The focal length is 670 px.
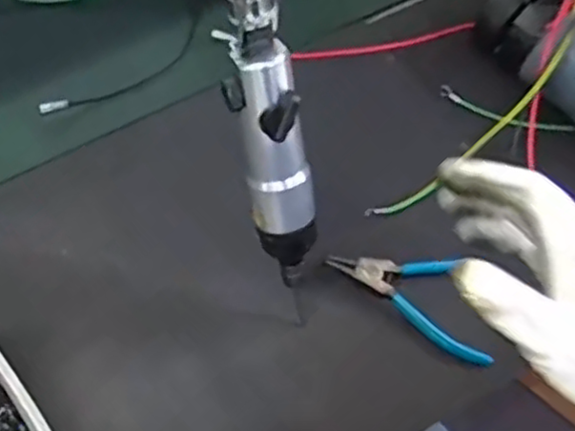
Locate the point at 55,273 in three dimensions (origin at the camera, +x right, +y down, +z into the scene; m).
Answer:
(-0.185, 0.045, 0.513)

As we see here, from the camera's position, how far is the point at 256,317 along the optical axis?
1.716ft

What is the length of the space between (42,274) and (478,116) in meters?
0.418

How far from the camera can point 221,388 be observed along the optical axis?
19.43 inches

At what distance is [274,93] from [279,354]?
0.210 meters

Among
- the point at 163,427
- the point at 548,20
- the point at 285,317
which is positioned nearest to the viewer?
the point at 163,427

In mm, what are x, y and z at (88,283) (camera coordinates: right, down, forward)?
(-157, 53, 511)

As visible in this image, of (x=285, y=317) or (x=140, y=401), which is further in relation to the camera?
(x=285, y=317)

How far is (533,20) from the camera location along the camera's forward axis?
653 mm

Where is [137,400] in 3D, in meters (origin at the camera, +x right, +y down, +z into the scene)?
(-0.111, 0.138, 0.477)

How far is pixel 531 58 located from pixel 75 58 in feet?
1.357

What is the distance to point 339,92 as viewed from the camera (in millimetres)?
701

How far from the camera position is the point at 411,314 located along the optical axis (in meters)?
0.537

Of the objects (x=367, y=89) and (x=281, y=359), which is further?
(x=367, y=89)

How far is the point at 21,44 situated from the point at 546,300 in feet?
1.734

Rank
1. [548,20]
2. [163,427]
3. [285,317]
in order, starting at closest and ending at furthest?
[163,427], [285,317], [548,20]

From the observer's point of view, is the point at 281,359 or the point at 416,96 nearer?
the point at 281,359

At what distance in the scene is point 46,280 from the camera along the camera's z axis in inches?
20.00

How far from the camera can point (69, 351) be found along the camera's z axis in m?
0.480

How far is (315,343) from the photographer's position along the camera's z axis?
0.524 m

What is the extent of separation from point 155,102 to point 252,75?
0.245 meters

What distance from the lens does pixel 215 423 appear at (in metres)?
0.483

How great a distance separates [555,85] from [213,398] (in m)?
0.407
